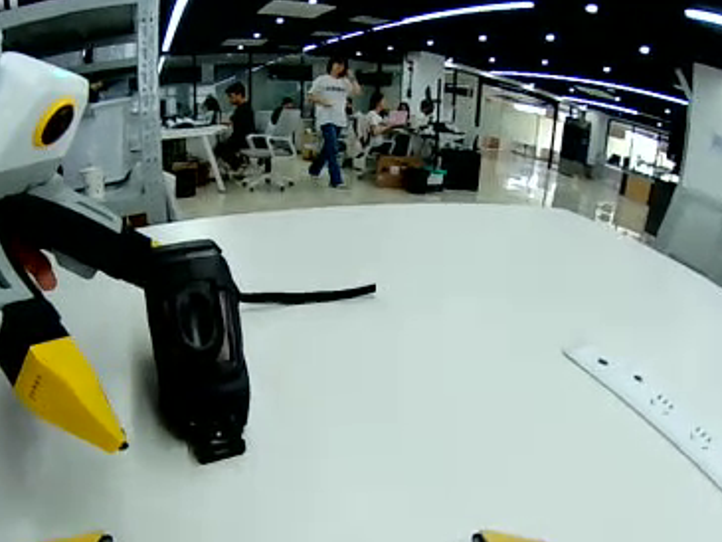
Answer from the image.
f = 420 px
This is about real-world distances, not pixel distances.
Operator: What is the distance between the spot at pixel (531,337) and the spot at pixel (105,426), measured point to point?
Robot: ~31 centimeters
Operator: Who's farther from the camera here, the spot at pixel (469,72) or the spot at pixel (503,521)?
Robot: the spot at pixel (469,72)
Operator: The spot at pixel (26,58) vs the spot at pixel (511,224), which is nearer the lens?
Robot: the spot at pixel (26,58)
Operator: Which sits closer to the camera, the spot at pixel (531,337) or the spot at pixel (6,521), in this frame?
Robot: the spot at pixel (6,521)
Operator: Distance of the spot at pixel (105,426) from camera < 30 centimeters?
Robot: yes
